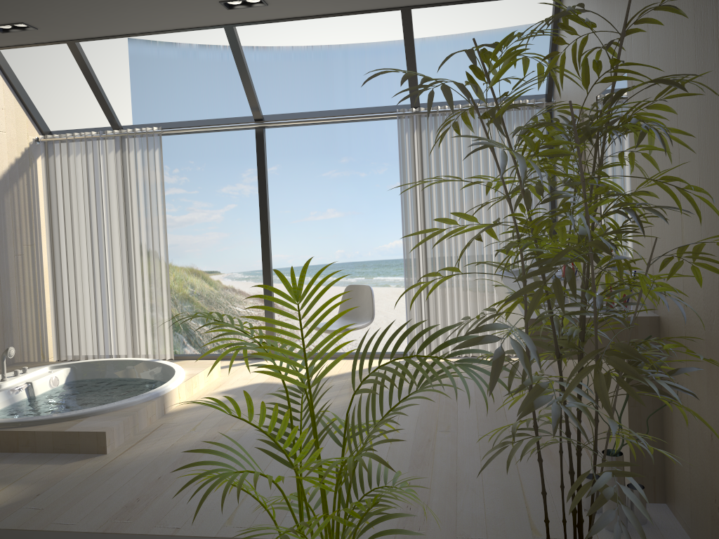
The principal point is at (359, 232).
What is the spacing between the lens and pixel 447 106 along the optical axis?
16.8 ft

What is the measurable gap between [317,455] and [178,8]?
3751mm

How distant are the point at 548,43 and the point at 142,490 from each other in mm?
13948

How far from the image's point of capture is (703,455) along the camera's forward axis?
2.12 m

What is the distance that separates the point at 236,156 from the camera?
50.3 ft

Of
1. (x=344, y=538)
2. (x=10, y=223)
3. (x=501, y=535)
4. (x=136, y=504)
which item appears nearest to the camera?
(x=344, y=538)

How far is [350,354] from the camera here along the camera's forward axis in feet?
17.7

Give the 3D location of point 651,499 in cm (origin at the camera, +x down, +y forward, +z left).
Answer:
(110, 256, -120)

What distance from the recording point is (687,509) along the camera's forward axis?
2304 mm

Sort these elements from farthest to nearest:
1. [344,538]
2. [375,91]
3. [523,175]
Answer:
[375,91]
[344,538]
[523,175]

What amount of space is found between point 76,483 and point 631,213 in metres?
2.86

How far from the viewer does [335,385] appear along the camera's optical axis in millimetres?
4559

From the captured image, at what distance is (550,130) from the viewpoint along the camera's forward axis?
53.3 inches

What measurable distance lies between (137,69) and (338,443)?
1425 centimetres

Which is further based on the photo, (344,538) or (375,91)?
(375,91)

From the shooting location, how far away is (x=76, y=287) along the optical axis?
18.5ft

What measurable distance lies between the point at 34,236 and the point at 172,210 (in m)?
9.30

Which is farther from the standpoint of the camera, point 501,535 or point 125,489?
point 125,489

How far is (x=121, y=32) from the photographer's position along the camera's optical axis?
4.86 meters

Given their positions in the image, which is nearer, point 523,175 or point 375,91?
point 523,175

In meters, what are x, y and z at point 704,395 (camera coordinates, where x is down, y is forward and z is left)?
(0.55, 2.09, -1.16)

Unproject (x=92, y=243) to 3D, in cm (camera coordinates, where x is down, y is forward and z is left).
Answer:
(11, 561, 241)

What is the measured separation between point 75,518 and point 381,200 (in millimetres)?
13251
